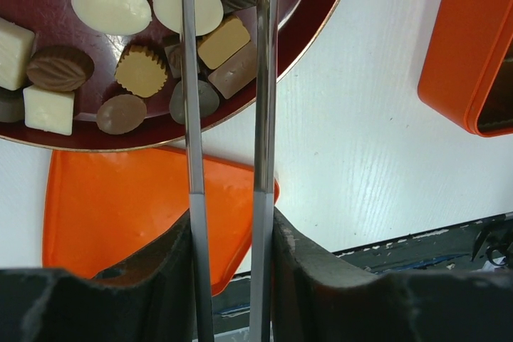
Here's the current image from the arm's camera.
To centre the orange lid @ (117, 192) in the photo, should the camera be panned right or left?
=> left
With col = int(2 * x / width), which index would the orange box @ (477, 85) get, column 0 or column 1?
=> column 1
